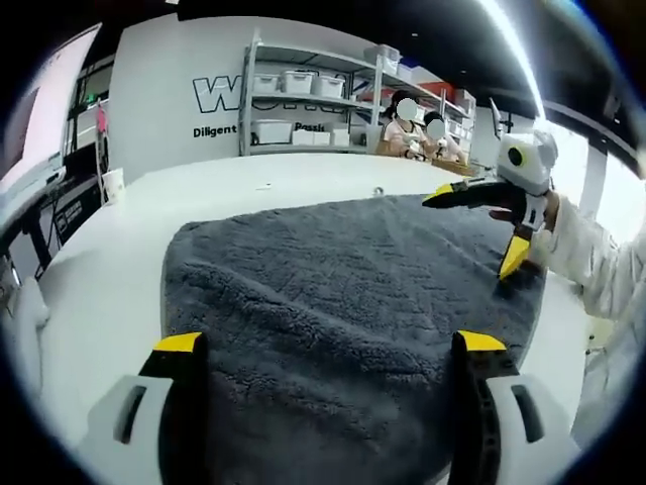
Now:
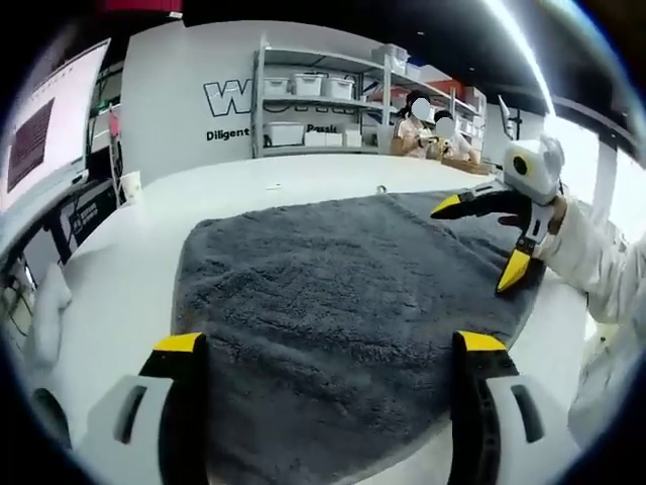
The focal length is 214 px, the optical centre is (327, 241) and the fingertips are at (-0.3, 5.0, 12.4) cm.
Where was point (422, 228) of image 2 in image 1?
[424, 234]
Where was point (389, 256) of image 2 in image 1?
[393, 265]
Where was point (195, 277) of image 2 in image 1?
[181, 289]
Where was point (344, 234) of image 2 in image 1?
[344, 241]
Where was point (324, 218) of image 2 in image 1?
[322, 223]
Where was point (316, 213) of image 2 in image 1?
[313, 217]
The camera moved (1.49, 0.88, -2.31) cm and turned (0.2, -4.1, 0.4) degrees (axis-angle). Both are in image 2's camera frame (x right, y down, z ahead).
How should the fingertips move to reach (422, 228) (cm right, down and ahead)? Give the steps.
Same point in image 1: (424, 234)
Lens distortion: small
With the camera's turn undone = (424, 234) rotated by (-0.2, 4.1, -0.4) degrees = (443, 234)
Parallax in x = 443 - 422 = 21 px
Pixels from centre = 443 - 327 = 116 px
Depth = (focal length · move right - pixels from centre · move ahead) / parallax = (214 · 1.49 - 116 · (-2.31)) / 21 = (318.86 - (-267.96)) / 21 = 586.82 / 21 = 27.9 cm
Right of the camera ≈ 13.4 cm
Down from the camera ≈ -1.8 cm
Offset = (right, down, depth) - fingertips = (13.4, -1.8, 27.9) - (-0.3, 5.0, 12.4) = (13.7, -6.8, 15.5) cm
If I closed now, would that point be between the fingertips? no
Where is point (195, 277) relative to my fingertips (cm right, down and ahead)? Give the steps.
Same point in image 1: (181, 289)
Lens distortion: too large to triangulate
Depth by eye ≈ 17.0 cm
Right of the camera ≈ -12.3 cm
Down from the camera ≈ 3.3 cm
Offset = (right, down, depth) - fingertips = (-12.3, 3.3, 17.0) - (-0.3, 5.0, 12.4) = (-12.0, -1.7, 4.6) cm
If I closed now, would that point be between the fingertips? no
